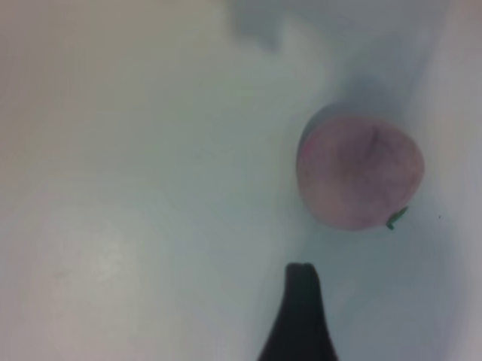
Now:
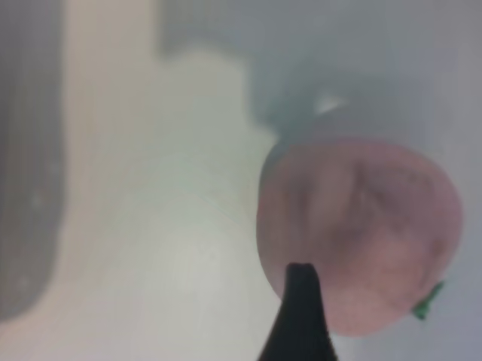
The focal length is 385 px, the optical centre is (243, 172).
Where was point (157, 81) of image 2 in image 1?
[245, 68]
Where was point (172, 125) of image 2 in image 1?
[248, 100]
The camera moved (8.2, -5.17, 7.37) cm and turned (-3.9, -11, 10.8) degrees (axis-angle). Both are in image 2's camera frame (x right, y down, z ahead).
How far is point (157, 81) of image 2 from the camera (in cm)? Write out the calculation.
Same point in image 1: (245, 68)
Lens distortion: small
Corrected for the turn = (245, 68) rotated by (3.9, 11, -10.8) degrees = (297, 32)
Shift in x = 297 - 157 = 140 px
Pixels from centre = 297 - 243 = 54 px
Depth = (focal length * move right - pixels from centre * move ahead) / shift = (385 * 8.2 - 54 * 7.37) / 140 = (3157 - 397.98) / 140 = 2759.02 / 140 = 19.7 cm
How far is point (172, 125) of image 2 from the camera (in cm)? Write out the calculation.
Same point in image 1: (248, 100)
Lens distortion: small
Corrected for the turn = (248, 100) rotated by (3.9, 11, -10.8) degrees = (307, 64)
Shift in x = 307 - 172 = 135 px
Pixels from centre = 307 - 243 = 64 px
Depth = (focal length * move right - pixels from centre * move ahead) / shift = (385 * 8.2 - 64 * 7.37) / 135 = (3157 - 471.68) / 135 = 2685.32 / 135 = 19.9 cm
